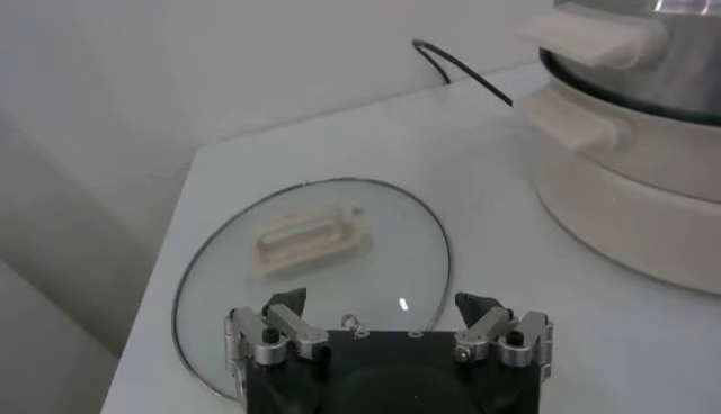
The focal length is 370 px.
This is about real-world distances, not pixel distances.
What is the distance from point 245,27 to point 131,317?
69.9 cm

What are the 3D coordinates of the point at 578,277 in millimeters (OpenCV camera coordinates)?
(187, 60, 319)

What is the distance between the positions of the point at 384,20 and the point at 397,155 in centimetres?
23.4

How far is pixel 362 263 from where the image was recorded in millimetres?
365

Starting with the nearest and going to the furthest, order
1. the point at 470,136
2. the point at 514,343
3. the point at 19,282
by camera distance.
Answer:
the point at 514,343 → the point at 470,136 → the point at 19,282

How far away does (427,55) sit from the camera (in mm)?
621

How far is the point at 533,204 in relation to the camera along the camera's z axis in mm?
395

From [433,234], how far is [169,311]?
0.28m

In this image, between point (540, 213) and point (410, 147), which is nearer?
point (540, 213)

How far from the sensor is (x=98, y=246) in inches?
28.35

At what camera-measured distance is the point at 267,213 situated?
449mm

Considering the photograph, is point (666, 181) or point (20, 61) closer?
point (666, 181)

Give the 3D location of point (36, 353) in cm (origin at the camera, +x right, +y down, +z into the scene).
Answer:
(-49.0, 21.8, 55.2)

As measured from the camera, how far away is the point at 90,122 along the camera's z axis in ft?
1.91

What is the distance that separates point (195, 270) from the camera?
403mm

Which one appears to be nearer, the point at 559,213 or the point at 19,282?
the point at 559,213

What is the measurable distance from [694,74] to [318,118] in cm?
51.0

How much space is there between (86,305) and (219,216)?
568mm

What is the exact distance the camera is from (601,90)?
25.8cm

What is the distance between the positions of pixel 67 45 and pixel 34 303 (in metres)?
0.39

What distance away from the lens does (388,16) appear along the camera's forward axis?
1.890 feet

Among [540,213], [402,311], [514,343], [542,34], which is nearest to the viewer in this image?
[514,343]

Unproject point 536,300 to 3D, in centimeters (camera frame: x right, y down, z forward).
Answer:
(14.7, 7.8, 31.0)
